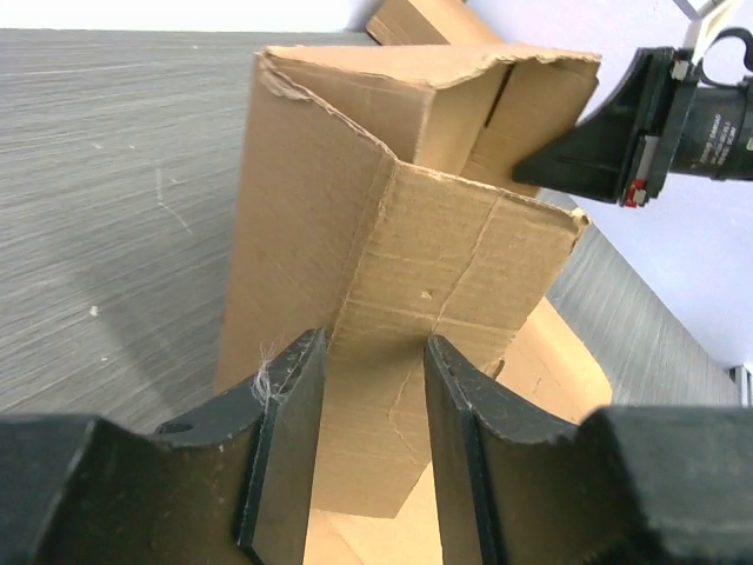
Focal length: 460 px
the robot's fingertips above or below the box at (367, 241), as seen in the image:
Below.
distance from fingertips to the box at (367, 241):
4 cm.
